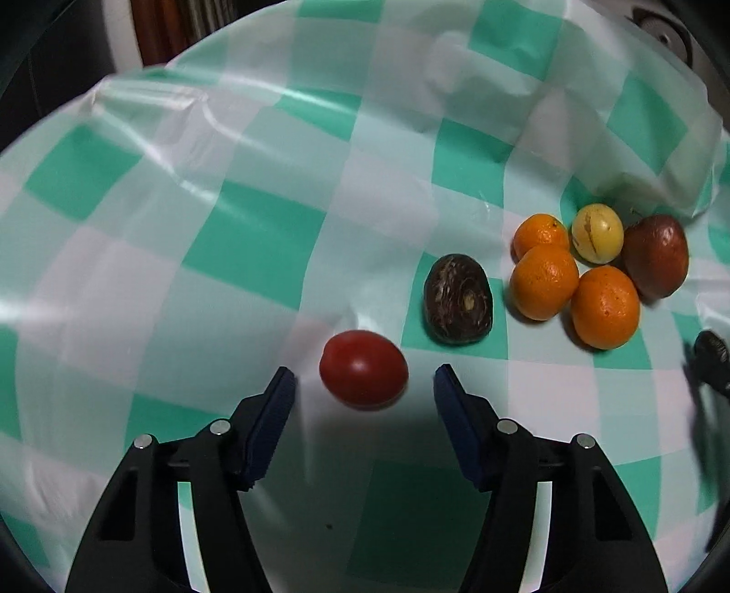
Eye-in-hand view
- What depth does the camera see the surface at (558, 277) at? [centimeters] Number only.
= 11.5
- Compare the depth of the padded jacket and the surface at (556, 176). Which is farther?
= no padded jacket in view
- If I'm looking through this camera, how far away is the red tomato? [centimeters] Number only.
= 10.6
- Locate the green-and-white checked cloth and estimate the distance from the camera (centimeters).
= (255, 237), 11.2 cm
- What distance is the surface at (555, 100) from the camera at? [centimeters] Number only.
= 11.7
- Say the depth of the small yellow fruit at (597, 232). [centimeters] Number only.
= 13.9
